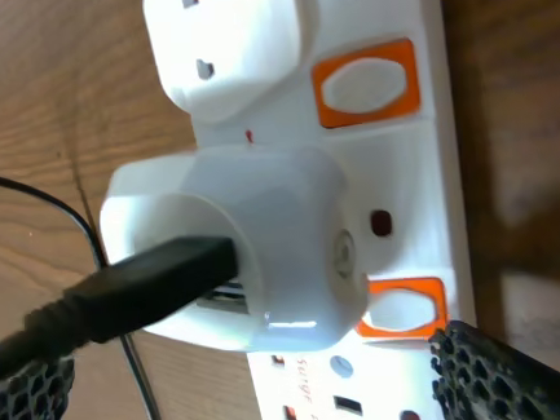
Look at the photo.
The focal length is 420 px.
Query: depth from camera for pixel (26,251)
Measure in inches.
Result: ~11.0 inches
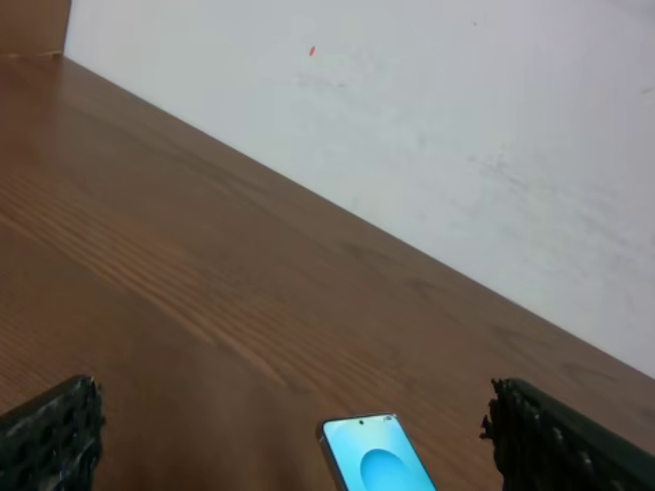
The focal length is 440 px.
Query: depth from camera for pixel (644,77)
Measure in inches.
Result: ~20.2 inches
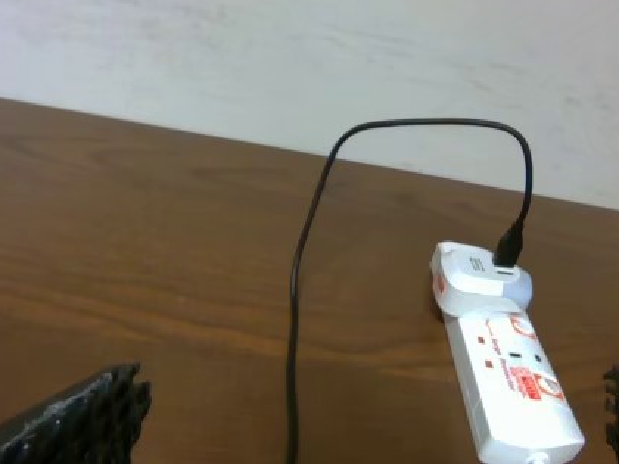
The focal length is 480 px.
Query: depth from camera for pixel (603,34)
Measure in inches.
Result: ~20.3 inches
